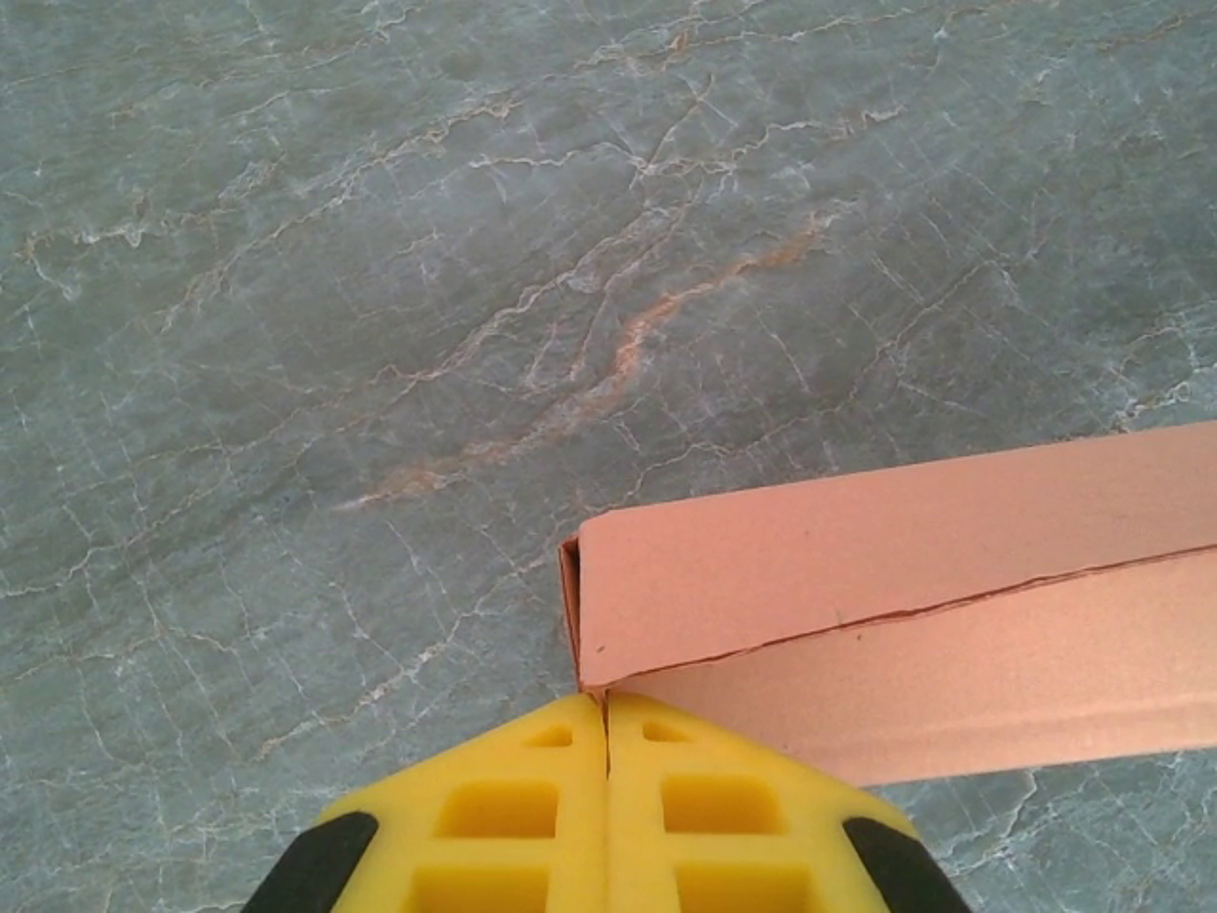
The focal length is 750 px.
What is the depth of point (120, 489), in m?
0.217
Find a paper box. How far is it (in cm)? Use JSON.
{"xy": [999, 609], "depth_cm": 9.2}
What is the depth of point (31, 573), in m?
0.210
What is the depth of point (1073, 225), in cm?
25.0
